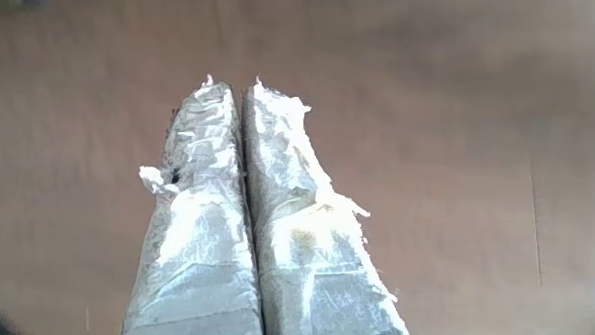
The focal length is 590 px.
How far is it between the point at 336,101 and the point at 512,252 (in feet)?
0.773

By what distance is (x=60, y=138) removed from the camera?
59.5 centimetres

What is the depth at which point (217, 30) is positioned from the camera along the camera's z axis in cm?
61.8

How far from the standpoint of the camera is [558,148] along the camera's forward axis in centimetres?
66.2

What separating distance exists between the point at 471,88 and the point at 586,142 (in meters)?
0.129

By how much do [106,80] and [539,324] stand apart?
1.687 ft

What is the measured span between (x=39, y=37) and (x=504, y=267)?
545 millimetres

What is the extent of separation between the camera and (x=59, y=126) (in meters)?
0.594

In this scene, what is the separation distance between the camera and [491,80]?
2.145 ft

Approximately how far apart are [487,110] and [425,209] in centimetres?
12.2

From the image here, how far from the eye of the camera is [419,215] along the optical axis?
2.110ft

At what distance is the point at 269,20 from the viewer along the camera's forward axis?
625mm

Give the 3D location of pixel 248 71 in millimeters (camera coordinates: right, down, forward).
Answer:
(-53, -101, 616)

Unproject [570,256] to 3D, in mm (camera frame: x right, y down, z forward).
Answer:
(271, 90, 664)

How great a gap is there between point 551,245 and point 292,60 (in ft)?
1.066

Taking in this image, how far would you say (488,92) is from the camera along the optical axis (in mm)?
653

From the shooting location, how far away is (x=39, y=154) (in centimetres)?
59.1

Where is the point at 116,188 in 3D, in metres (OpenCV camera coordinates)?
(-0.192, 0.023, 0.602)
